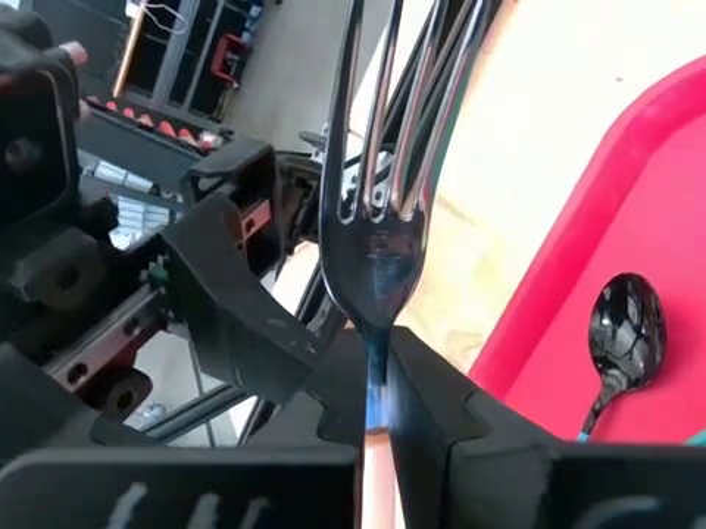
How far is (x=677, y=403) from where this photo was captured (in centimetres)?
25.2

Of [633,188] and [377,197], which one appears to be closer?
[377,197]

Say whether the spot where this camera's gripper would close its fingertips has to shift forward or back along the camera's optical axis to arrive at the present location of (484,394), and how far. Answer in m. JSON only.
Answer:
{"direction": "back", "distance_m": 0.035}

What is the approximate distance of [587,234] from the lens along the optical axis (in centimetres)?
30.3

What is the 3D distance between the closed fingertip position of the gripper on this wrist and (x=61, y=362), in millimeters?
83

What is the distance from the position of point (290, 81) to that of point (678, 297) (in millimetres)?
2974

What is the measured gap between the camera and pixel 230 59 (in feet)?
11.62

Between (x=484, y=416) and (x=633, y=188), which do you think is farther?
(x=633, y=188)

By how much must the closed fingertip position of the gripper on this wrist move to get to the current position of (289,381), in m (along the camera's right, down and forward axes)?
(-0.021, 0.014, 0.026)

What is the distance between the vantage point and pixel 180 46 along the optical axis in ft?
11.04

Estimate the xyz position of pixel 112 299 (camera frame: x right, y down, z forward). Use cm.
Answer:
(-7.3, 1.1, 14.0)

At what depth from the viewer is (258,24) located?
11.791ft

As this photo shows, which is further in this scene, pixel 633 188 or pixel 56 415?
pixel 633 188

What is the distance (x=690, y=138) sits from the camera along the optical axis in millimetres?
274

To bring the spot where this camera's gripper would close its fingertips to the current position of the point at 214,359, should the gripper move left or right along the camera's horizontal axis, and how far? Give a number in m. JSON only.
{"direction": "left", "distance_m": 0.048}

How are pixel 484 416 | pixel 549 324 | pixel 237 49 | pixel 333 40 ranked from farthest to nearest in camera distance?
1. pixel 237 49
2. pixel 333 40
3. pixel 549 324
4. pixel 484 416

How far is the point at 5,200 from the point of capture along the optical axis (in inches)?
4.59

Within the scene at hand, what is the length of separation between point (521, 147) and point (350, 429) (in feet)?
1.16

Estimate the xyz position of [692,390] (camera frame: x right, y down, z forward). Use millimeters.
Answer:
(168, 63, 248)

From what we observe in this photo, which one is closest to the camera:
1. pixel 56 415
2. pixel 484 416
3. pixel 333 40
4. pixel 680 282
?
pixel 484 416

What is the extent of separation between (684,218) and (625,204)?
0.03 meters

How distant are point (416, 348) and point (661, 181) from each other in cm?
25.6

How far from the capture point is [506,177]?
37.8 centimetres

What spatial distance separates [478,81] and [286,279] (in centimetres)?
34.3

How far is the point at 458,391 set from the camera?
0.07 metres

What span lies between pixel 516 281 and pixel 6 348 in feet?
1.03

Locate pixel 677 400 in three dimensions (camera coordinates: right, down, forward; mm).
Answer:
(164, 69, 252)
